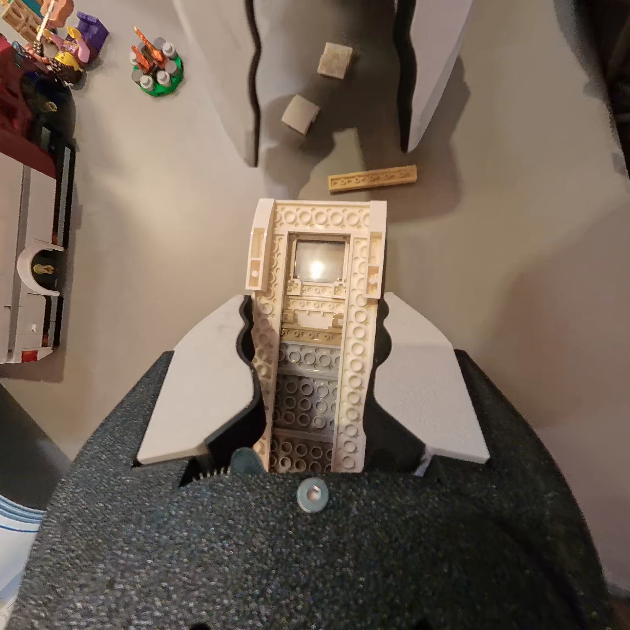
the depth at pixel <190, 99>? approximately 16.8cm
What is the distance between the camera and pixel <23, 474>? approximately 17.0cm
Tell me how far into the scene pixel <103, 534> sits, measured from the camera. approximately 4.8cm
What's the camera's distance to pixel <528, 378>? approximately 13.7cm
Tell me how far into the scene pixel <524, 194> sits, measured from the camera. approximately 14.1cm
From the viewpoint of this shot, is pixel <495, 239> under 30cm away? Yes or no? yes
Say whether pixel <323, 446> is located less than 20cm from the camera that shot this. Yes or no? yes
